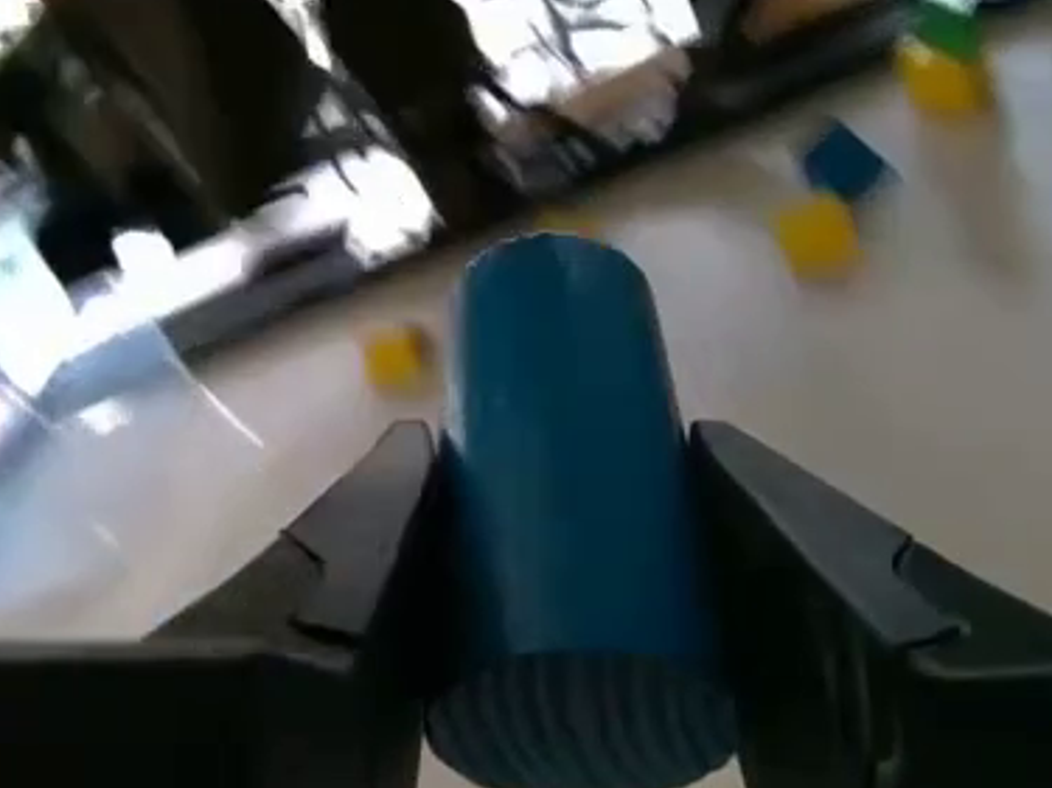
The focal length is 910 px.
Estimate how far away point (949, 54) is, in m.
0.439
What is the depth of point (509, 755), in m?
0.085
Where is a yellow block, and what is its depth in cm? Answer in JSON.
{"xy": [814, 222], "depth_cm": 41.1}
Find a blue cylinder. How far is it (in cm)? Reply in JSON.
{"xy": [584, 716], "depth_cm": 8.2}
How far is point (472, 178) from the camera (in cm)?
57.6
